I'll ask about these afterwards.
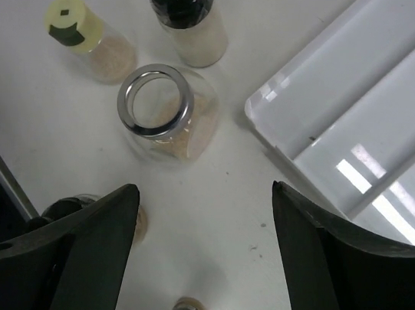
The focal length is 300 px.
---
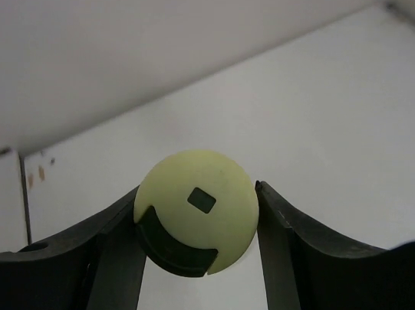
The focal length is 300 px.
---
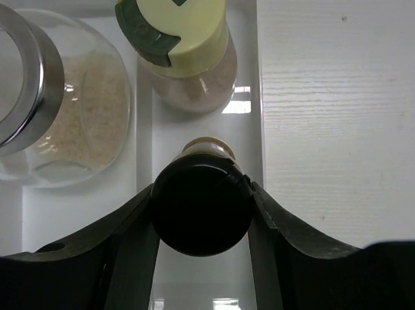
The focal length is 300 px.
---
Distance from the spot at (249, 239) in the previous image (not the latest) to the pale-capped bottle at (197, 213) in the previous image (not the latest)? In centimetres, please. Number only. 2.1
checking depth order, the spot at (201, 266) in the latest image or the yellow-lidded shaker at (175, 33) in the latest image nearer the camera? yellow-lidded shaker at (175, 33) in the latest image
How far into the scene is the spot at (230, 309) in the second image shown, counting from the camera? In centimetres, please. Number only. 32.4
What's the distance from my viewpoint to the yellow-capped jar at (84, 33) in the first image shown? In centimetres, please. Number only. 30.1
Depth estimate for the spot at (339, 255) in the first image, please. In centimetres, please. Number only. 6.9
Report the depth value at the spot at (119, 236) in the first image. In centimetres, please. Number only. 12.1
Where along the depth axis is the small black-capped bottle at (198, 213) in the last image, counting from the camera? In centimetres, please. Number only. 12.0
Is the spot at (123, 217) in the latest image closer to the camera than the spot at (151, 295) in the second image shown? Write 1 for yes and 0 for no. 1
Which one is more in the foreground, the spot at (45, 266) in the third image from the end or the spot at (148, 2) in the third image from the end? spot at (45, 266) in the third image from the end
